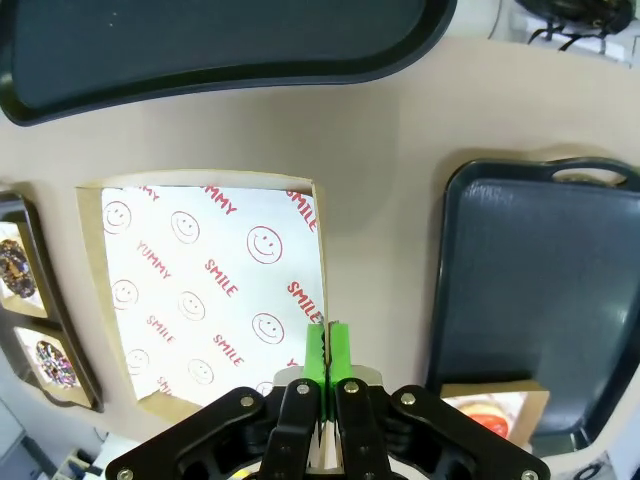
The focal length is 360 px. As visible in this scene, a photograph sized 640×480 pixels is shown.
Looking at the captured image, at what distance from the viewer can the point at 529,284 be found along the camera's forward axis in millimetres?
315

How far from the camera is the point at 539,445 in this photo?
39.5cm

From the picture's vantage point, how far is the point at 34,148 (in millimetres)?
347

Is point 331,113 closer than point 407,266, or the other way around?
point 331,113

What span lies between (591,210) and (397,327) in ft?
0.755

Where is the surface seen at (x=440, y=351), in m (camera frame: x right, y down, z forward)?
(0.125, 0.108, 0.357)

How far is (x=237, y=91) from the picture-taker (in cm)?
29.5

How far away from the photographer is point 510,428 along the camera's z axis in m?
0.359

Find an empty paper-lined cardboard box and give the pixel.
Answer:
(211, 290)

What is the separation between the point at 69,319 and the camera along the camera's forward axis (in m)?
0.443

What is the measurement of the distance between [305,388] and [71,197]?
0.413 metres

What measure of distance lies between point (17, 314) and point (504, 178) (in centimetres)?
71.1

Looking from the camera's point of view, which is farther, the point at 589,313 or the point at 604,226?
the point at 589,313

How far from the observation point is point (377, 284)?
346 mm

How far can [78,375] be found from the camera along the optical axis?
17.65 inches

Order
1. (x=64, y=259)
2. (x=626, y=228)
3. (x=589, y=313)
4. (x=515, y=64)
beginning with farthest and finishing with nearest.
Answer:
(x=64, y=259)
(x=589, y=313)
(x=626, y=228)
(x=515, y=64)

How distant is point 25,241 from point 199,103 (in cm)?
31.1

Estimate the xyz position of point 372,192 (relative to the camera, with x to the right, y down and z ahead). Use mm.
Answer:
(45, -49, 312)
